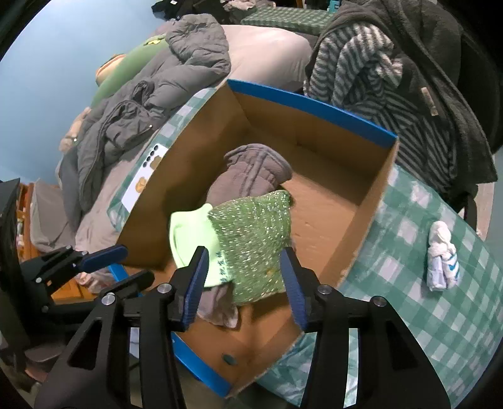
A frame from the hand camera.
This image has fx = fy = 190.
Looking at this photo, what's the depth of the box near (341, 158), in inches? about 9 inches
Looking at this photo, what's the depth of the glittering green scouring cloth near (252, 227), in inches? about 7 inches
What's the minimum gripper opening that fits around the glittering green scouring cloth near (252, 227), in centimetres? about 7 centimetres
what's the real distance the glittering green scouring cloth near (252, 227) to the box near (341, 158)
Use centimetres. about 15 centimetres
